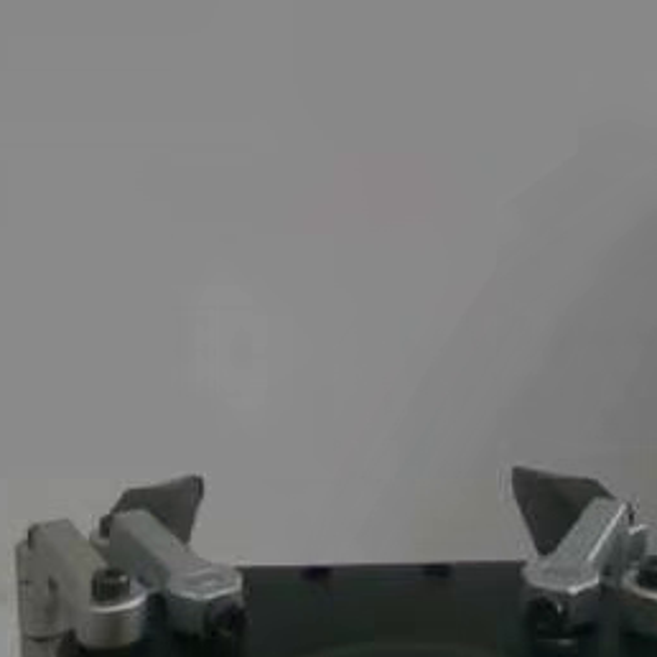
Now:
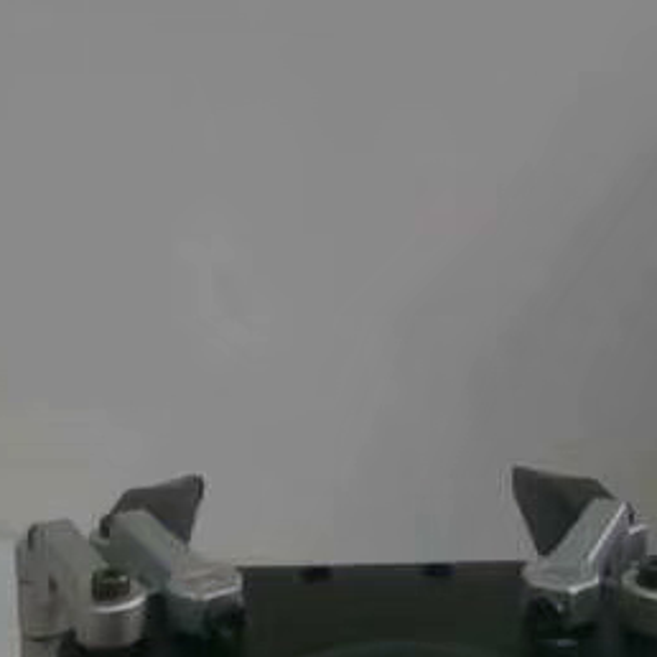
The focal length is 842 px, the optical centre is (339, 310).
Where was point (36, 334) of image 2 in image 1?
[57, 405]
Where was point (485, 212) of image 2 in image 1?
[490, 282]
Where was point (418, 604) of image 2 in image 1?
on the gripper
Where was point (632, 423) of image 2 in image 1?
[640, 487]
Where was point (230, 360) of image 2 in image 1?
[244, 428]
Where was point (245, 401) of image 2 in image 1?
[259, 468]
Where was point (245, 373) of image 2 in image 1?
[259, 440]
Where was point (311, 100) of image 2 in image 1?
[322, 178]
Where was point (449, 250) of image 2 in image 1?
[456, 319]
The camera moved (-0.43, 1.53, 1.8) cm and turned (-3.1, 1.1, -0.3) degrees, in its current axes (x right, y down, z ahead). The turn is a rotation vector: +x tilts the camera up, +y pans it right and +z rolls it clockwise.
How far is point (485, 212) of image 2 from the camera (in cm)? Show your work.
Same point in image 1: (490, 282)
Lens distortion: small
Corrected for the turn = (490, 282) rotated by (3.1, -1.1, 0.3) degrees = (474, 237)
Disparity in y = 237 - 212 = 25 px
Pixels from centre = 237 - 310 = -73 px
Depth = (focal length · move down - pixels from centre · move ahead) / disparity = (842 · 1.53 - (-73) · 1.8) / 25 = (1288.26 - (-131.4)) / 25 = 1419.66 / 25 = 56.8 cm
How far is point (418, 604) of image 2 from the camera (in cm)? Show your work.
Same point in image 1: it moves with the camera, so can't triangulate
Depth ≈ 15.6 cm
